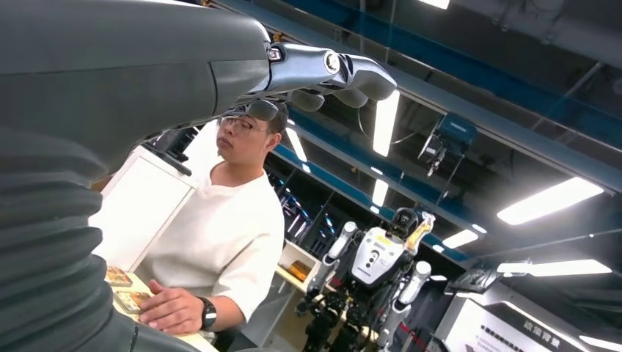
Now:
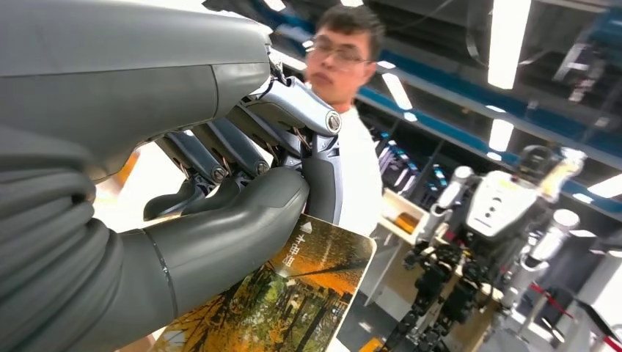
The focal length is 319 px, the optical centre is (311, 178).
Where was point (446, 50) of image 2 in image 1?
[340, 117]
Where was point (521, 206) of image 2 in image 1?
[393, 258]
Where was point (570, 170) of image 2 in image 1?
[426, 230]
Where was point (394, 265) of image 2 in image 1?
[286, 312]
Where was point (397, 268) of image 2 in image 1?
[289, 315]
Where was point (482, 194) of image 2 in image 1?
[364, 247]
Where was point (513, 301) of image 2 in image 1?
[386, 340]
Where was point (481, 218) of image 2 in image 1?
[363, 267]
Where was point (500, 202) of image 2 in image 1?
[378, 253]
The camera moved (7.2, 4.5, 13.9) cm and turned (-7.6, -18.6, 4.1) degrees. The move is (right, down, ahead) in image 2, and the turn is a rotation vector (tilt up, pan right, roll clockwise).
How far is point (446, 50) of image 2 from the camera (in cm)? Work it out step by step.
Same point in image 1: (340, 117)
Lens distortion: small
Corrected for the turn = (340, 117) rotated by (7.6, 18.6, -4.1) degrees = (448, 58)
Shift in y = 58 − 50 = 8 px, too small to triangulate
Estimated depth ≈ 371.5 cm
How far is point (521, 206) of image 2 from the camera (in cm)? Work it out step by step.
Same point in image 1: (393, 258)
Lens distortion: small
Corrected for the turn = (393, 258) rotated by (7.6, 18.6, -4.1) degrees = (519, 212)
Shift in y = 212 − 206 = 6 px, too small to triangulate
Estimated depth ≈ 163.1 cm
